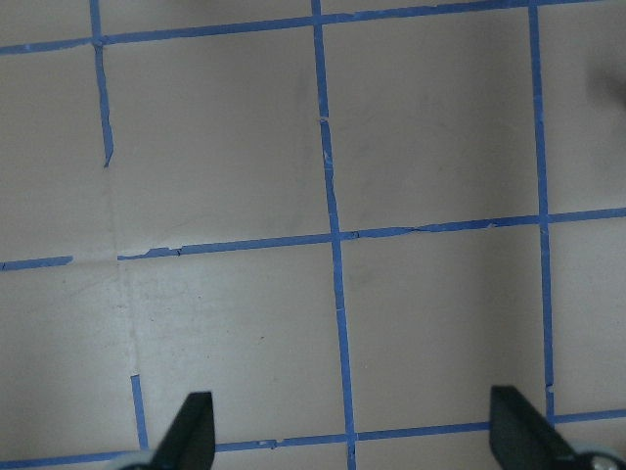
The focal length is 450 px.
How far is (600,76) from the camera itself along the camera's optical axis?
1.668 feet

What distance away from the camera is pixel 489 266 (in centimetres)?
52.8

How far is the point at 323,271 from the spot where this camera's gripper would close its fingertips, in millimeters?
369

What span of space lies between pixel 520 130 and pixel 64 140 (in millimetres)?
518

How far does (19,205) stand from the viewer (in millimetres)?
523

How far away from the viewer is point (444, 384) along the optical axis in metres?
0.54

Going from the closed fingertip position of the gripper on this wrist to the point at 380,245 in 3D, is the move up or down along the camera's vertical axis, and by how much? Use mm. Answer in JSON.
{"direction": "up", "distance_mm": 46}

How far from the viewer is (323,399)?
1.780 feet

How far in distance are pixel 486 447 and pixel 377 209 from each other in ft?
1.04

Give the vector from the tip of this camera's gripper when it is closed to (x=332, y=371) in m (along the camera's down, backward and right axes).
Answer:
(0.104, -0.379, 0.008)

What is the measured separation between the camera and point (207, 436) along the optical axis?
5.45 inches

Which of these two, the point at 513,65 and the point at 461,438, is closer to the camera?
the point at 513,65

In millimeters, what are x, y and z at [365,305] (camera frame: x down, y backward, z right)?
(83, -533, 59)

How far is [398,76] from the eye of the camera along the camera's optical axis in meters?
0.51

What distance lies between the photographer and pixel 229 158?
518mm

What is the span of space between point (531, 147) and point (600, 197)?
0.325 ft

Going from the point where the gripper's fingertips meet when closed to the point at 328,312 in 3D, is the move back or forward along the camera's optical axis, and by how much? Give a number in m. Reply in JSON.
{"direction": "forward", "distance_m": 0.373}

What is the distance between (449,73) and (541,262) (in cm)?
24.1

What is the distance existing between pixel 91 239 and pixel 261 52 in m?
0.29

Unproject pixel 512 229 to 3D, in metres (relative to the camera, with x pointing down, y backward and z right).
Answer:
(-0.006, -0.524, 0.227)

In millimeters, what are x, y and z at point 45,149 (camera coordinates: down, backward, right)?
(-98, -517, -307)

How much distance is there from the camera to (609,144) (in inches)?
20.28

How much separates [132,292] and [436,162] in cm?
38.2
